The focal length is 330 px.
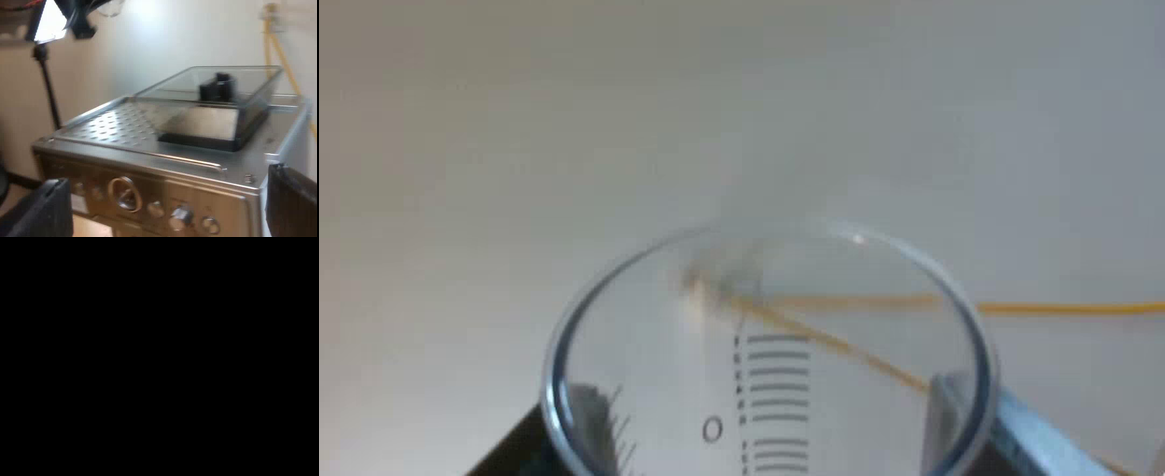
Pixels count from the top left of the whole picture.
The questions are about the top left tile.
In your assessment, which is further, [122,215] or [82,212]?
[82,212]

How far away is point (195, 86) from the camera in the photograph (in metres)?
0.470

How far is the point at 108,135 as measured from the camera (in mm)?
423

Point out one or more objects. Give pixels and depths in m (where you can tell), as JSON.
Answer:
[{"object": "glass", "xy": [112, 7]}, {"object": "yellow cable", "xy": [280, 57]}, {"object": "black stand", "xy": [46, 84], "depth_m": 1.360}, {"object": "lamp panel", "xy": [49, 22]}, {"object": "steel espresso machine", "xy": [148, 193], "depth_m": 0.334}]

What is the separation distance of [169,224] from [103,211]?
0.092 meters

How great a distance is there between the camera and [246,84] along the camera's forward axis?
43.5 centimetres

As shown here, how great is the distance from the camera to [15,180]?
95.81 inches

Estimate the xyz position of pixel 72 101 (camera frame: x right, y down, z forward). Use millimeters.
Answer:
(-429, -85, 1654)

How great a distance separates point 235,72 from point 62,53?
1.277 m

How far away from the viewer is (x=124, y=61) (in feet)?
4.606

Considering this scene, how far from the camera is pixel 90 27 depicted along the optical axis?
363mm

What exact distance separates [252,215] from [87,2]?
0.889 ft

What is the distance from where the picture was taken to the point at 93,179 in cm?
37.5

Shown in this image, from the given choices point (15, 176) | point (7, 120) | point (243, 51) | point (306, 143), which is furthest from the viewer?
point (15, 176)

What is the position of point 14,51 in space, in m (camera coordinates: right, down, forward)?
(-0.793, -0.372, 1.845)

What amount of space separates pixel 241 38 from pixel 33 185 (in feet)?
5.963

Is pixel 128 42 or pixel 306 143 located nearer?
pixel 306 143

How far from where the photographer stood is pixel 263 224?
0.927 ft
